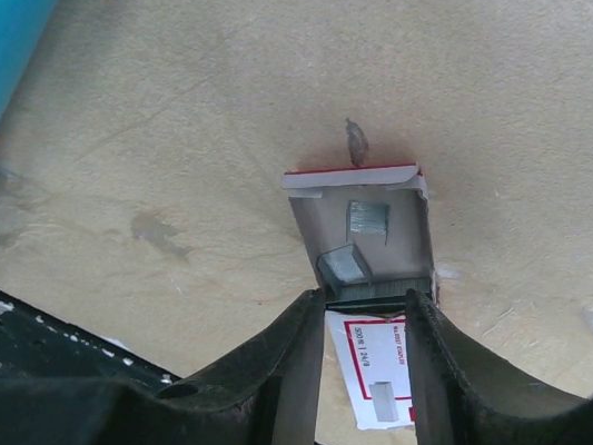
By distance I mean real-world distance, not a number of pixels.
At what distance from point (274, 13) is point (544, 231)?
0.099 m

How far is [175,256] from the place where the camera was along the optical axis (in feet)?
0.586

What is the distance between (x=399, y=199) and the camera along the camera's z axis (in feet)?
0.469

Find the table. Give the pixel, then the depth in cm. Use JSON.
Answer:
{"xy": [576, 102], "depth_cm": 11.7}

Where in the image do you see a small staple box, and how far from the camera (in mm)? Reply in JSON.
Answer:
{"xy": [376, 383], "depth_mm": 178}

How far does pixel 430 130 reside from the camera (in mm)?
131

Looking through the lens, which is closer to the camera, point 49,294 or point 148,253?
point 148,253

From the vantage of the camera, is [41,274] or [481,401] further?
[41,274]

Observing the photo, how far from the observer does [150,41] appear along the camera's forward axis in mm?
135

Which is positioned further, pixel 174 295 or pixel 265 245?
pixel 174 295

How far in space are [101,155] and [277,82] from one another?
0.063 metres

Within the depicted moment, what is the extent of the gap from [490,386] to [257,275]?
11.2 centimetres

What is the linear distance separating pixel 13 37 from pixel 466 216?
122 millimetres

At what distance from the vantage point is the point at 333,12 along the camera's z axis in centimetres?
12.0

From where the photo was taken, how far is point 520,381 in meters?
0.075

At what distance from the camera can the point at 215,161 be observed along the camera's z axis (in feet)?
0.498

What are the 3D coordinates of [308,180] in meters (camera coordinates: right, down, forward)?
(0.004, -0.011, 0.135)

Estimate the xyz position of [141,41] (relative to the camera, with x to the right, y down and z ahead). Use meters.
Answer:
(-0.040, -0.047, 0.135)

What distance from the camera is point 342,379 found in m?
0.201
